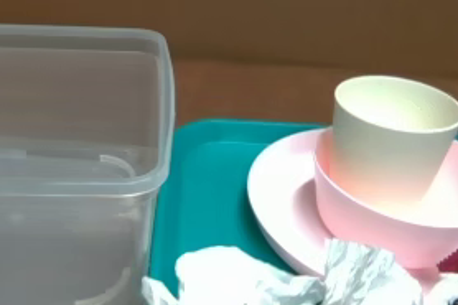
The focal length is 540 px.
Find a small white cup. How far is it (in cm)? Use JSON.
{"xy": [394, 104], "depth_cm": 35.4}
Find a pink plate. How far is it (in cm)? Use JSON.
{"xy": [280, 192], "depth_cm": 38.8}
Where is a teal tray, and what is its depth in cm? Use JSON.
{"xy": [205, 218], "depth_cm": 37.1}
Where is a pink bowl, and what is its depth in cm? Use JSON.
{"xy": [424, 229], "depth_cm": 29.7}
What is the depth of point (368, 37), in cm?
59.0
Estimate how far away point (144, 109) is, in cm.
39.7
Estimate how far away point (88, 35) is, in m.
0.37
